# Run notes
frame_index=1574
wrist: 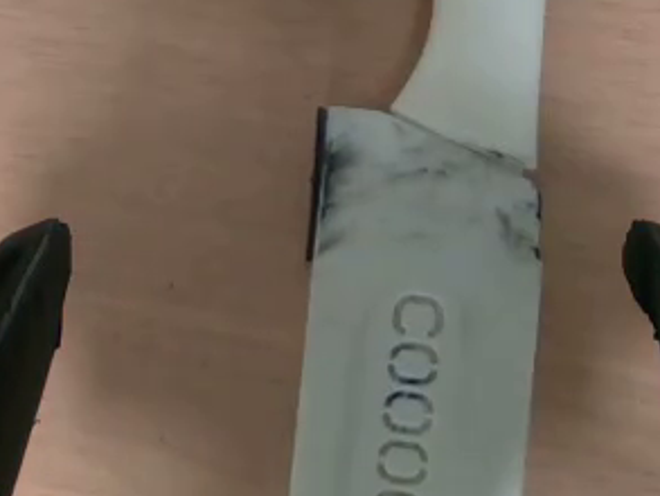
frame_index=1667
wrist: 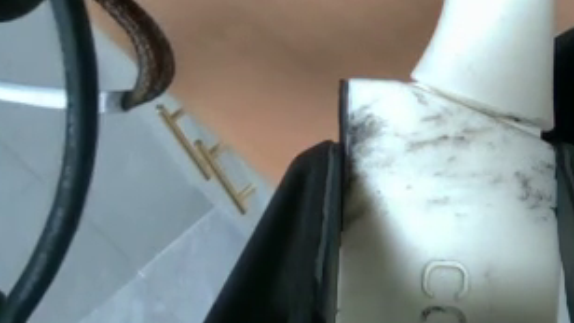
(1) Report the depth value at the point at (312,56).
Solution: About 624mm.
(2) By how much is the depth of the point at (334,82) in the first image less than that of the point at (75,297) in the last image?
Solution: 1205mm.
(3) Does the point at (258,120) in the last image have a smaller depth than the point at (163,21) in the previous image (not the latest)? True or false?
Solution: False.
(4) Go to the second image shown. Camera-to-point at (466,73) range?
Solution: About 139mm.
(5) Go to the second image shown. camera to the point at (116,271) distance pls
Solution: About 1389mm.
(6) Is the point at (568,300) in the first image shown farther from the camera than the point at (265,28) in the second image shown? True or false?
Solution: False.
